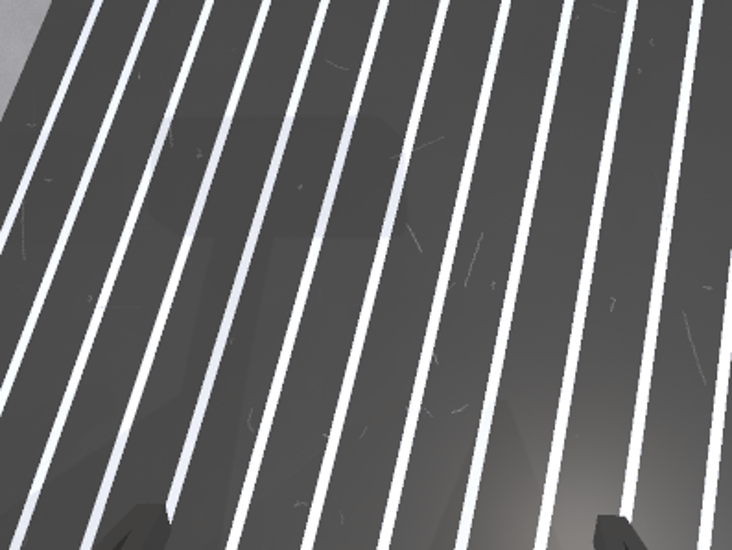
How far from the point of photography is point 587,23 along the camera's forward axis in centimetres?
23.5

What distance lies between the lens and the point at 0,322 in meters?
0.24

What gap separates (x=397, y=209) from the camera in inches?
8.92

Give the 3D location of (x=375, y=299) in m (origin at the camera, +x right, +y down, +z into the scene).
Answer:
(0.003, 0.008, 0.218)

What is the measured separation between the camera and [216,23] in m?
0.27

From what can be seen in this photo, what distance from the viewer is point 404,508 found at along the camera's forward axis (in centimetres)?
19.5

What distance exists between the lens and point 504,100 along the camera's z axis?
0.761ft

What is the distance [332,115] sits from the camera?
24.3cm

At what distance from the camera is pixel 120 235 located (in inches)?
9.60

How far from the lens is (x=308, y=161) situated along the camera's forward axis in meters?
0.24
